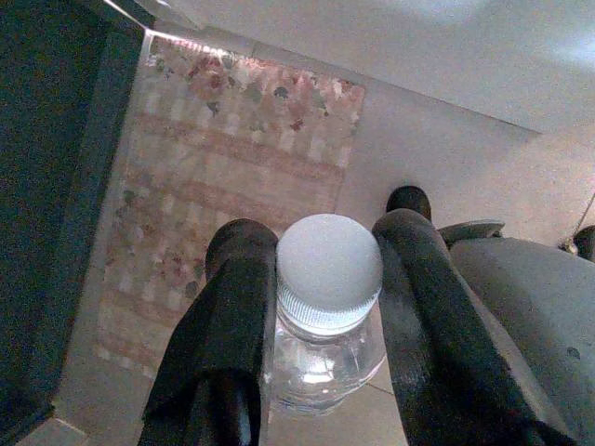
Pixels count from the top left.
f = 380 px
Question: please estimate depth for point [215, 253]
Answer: 8.8 cm

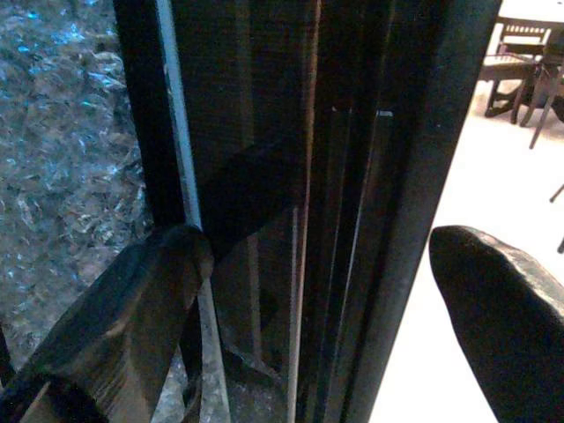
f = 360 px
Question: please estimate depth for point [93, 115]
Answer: 8.4 cm

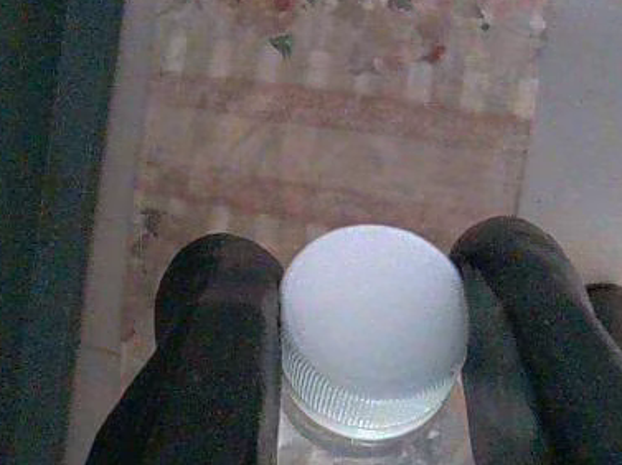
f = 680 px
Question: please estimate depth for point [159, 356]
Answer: 7.3 cm

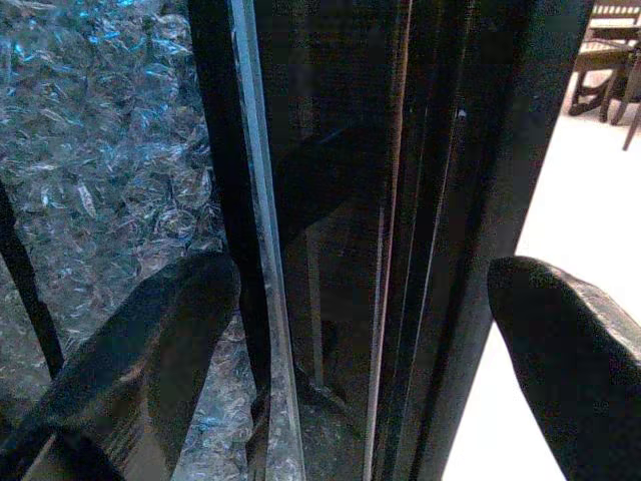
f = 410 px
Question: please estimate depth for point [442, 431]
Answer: 16.5 cm

